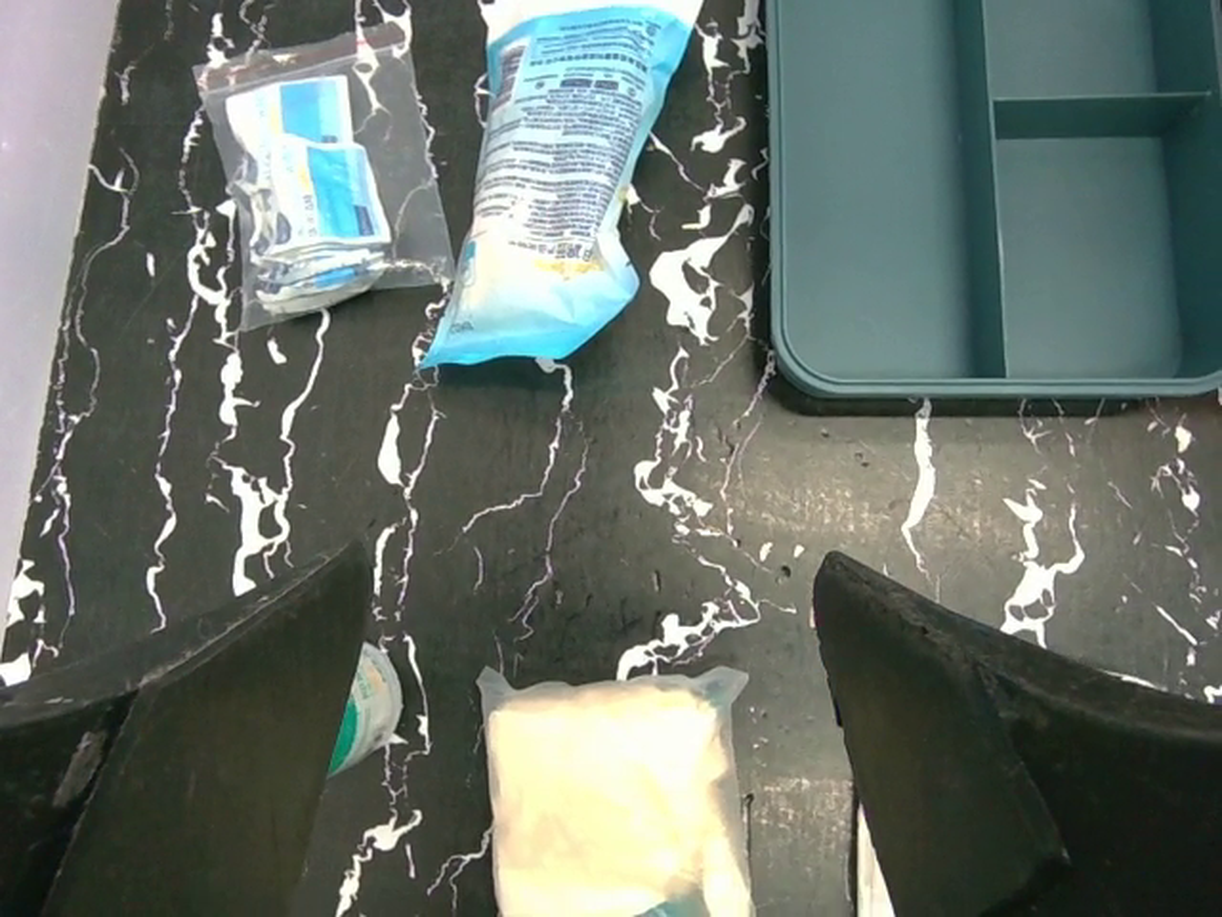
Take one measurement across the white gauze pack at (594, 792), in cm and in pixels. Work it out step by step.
Real size ≈ 8.2 cm
Edges: (491, 792), (737, 792)
Size in pixels = 737 - 491 = 246 px
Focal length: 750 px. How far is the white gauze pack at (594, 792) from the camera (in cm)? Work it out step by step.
Distance from the camera = focal length × real size / size in pixels = 750 × 8.2 / 246 = 25.0 cm
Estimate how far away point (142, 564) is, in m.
0.291
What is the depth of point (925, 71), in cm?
29.3
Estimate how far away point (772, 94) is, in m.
0.268
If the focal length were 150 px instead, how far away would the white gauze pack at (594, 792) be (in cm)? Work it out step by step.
Distance from the camera = focal length × real size / size in pixels = 150 × 8.2 / 246 = 5.0 cm
